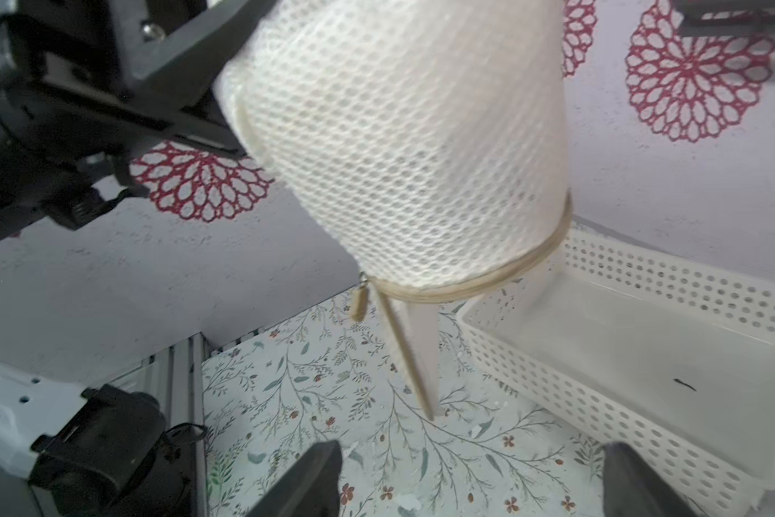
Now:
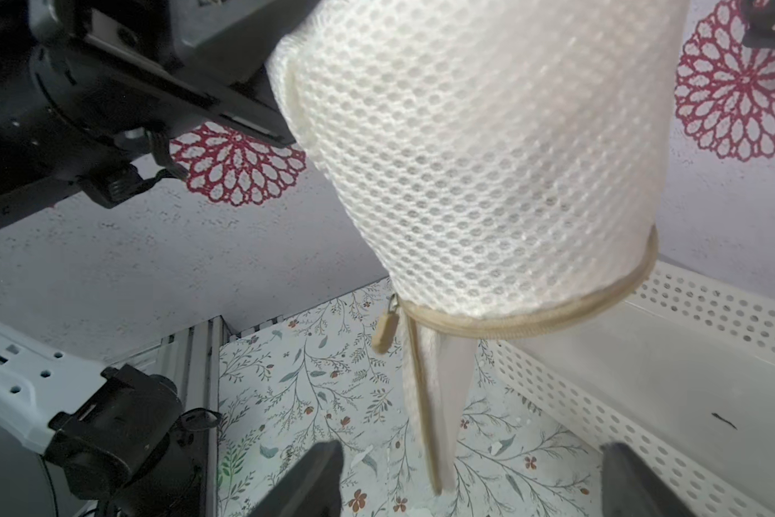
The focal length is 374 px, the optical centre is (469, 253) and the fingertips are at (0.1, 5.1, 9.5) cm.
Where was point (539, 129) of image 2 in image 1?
[449, 139]
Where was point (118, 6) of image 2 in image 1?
[69, 48]
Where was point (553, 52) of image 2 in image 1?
[450, 79]
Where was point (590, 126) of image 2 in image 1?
[492, 131]
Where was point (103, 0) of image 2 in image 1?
[55, 43]
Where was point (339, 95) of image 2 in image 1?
[286, 125]
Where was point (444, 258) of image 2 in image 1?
[392, 243]
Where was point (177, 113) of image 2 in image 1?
[134, 137]
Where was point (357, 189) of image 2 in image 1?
[315, 196]
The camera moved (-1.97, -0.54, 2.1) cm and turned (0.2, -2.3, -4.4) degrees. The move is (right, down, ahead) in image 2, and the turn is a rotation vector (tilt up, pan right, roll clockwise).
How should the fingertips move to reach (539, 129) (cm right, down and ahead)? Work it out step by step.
In image 1: (449, 139)
Lens distortion: small
With the camera's turn undone = (449, 139) rotated by (-0.2, 2.3, 4.4) degrees = (473, 140)
Parallax in x = 473 - 539 = -66 px
Pixels from centre = 473 - 469 = 4 px
Depth = (focal length * move right - pixels from centre * move ahead) / parallax = (374 * (-1.97) - 4 * 2.1) / (-66) = (-736.78 - 8.4) / (-66) = -745.18 / (-66) = 11.3 cm
Right of the camera ≈ 2.1 cm
Down from the camera ≈ -3.5 cm
Offset = (right, down, depth) - fingertips = (2.1, -3.5, 11.3) - (0.1, 5.1, 9.5) = (2.0, -8.6, 1.8) cm
Would closing now pinch that exact spot? no
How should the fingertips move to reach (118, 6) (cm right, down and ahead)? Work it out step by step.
In image 1: (69, 48)
Lens distortion: small, but non-square pixels can throw off triangulation
Depth ≈ 13.4 cm
Right of the camera ≈ -12.6 cm
Down from the camera ≈ -8.2 cm
Offset = (right, down, depth) - fingertips = (-12.6, -8.2, 13.4) - (0.1, 5.1, 9.5) = (-12.7, -13.3, 3.9) cm
Would closing now pinch that exact spot? no
